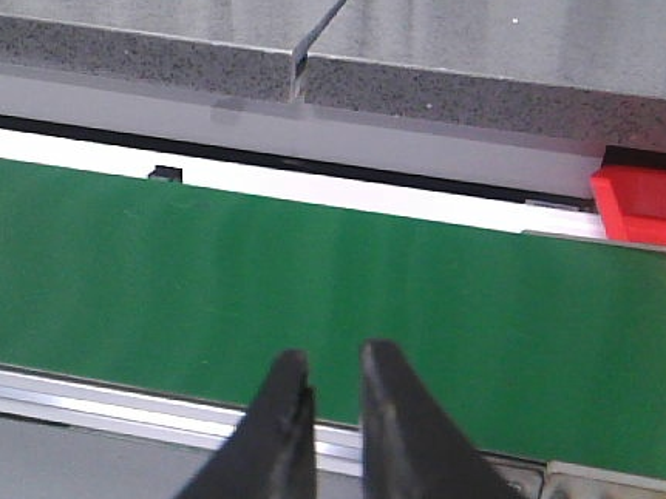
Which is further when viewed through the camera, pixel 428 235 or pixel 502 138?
pixel 502 138

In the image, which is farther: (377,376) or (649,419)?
(649,419)

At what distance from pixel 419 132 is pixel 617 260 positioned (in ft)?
0.71

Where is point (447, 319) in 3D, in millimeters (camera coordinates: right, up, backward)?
(47, -28, -317)

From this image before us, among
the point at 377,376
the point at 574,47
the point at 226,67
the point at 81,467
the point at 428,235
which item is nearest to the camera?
the point at 377,376

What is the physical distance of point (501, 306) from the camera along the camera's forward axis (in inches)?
12.86

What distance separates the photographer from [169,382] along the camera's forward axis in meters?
0.27

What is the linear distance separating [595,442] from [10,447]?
240 millimetres

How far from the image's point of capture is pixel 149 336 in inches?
11.55

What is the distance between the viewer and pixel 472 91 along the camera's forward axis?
51.5 centimetres

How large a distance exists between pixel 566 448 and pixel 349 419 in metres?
0.07

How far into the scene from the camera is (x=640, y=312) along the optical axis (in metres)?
0.33

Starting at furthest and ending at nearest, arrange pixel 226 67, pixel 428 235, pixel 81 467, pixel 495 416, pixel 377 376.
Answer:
pixel 226 67 → pixel 428 235 → pixel 81 467 → pixel 495 416 → pixel 377 376

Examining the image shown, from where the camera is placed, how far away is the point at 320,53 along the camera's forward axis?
52.5cm

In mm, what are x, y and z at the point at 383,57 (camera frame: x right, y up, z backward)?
(36, 134, -525)

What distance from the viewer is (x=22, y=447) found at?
0.34 metres

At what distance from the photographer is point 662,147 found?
0.51m

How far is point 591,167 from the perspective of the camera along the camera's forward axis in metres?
0.54

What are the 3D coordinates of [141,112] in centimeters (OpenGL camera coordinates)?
(-14.9, 10.7, -58.4)

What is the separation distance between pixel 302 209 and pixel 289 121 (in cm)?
19.6

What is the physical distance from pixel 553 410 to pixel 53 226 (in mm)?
232

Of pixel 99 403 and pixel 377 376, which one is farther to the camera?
pixel 99 403
